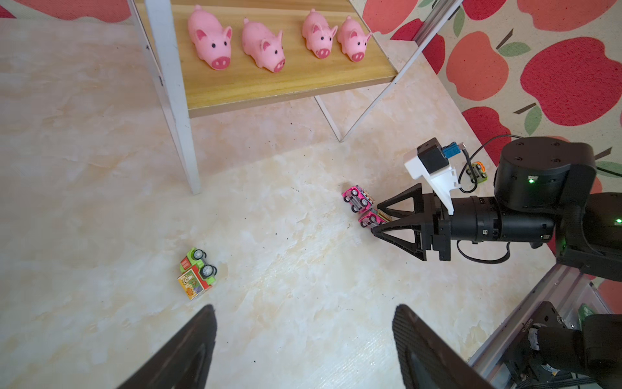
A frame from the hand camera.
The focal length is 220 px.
Query: When painting this scene from back to front, would the end pig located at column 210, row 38 be painted before the pink truck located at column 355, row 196?
Result: No
Query: Along the camera's left-right direction, which way would the end pig have to move to get closer to the pink truck: left or right?
Result: Right
Query: Starting from the centre of the picture, which direction leads toward the end pig, left or right?
Result: Left
Query: Suppose a depth sensor's output is colored so far things are bright and near things are dark. Which of the end pig or the pink truck shows up darker?
Result: The end pig
Query: Viewed upside down, would the end pig look lower in the photo than the pink truck?
Result: Yes
